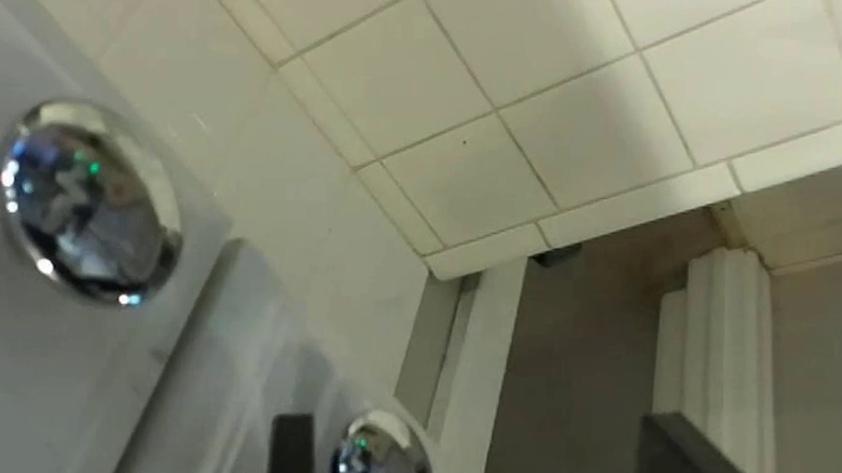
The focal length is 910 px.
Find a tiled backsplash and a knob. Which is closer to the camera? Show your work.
Tiled backsplash: at (574, 65), depth ≈ 65.2 cm
Knob: at (87, 189), depth ≈ 13.8 cm
Comparison: 13.8 < 65.2
Closer to the camera: knob
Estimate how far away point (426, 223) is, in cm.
81.1
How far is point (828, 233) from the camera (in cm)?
185.5
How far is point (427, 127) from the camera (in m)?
0.729
